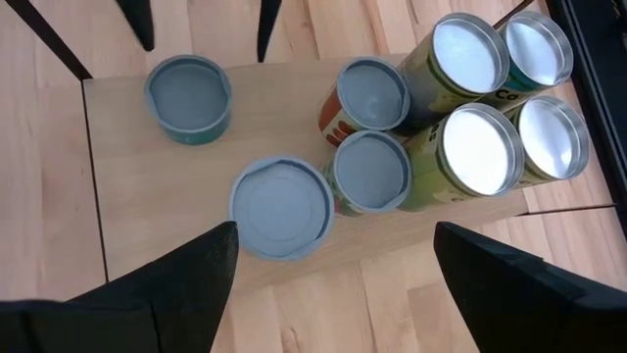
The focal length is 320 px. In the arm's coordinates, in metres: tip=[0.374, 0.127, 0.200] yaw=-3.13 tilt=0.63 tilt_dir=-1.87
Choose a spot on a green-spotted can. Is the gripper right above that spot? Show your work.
Green-spotted can: at (366, 172)
Spot straight below the gripper: (297, 242)
Gap right in the picture: about 0.058 m
Gap up in the picture: about 0.054 m
Picture right, in the arm's axes = (cos(yaw), sin(yaw)) = (cos(-3.13), sin(-3.13)) = (-1.000, -0.012)
Picture up, in the arm's axes = (-sin(yaw), cos(yaw)) = (0.012, -1.000)
Move = gap right * picture right + gap up * picture up = 0.058 * (-1.000, -0.012) + 0.054 * (0.012, -1.000) = (-0.057, -0.055) m
Target = tip + move = (0.374, 0.127) + (-0.057, -0.055) = (0.317, 0.072) m
Length of the move = sqrt((-0.057)^2 + (-0.055)^2) = 0.079 m
Lined up (within 0.02 m)? 0.079 >= 0.02, so no
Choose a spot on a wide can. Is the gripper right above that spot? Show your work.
Wide can: at (454, 69)
Spot straight below the gripper: (297, 242)
Gap right in the picture: about 0.112 m
Gap up in the picture: about 0.125 m
Picture right, in the arm's axes = (cos(yaw), sin(yaw)) = (cos(-3.13), sin(-3.13)) = (-1.000, -0.012)
Picture up, in the arm's axes = (-sin(yaw), cos(yaw)) = (0.012, -1.000)
Move = gap right * picture right + gap up * picture up = 0.112 * (-1.000, -0.012) + 0.125 * (0.012, -1.000) = (-0.111, -0.126) m
Target = tip + move = (0.374, 0.127) + (-0.111, -0.126) = (0.263, 0.001) m
Length of the move = sqrt((-0.111)^2 + (-0.126)^2) = 0.168 m
Lined up (within 0.02 m)? 0.168 >= 0.02, so no
